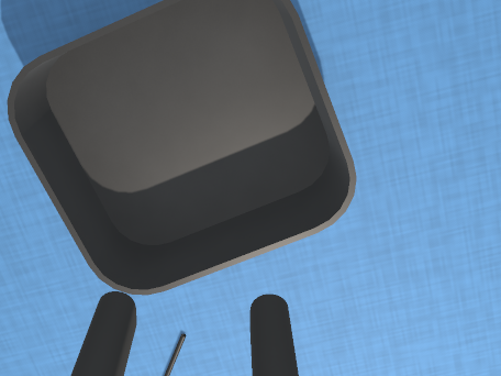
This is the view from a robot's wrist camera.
how far left right up down to get on the surface at (x=245, y=113)
Use a full sentence. Before approaching the surface at (x=245, y=113), the arm must first move 0.019 meters right and 0.002 meters up.
Do you need to move left to be aligned with the bin near (x=186, y=135)? True or false? True
Quick check: fingertips to the bin near (x=186, y=135), along the approach axis, how far? Use a full sentence. Only counting the approach direction, the bin near (x=186, y=135) is forward of the fingertip plane by 0.175 meters.
